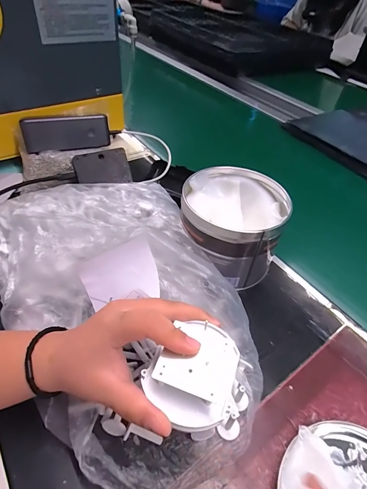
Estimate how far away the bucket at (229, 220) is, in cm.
38.7
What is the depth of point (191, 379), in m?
0.187
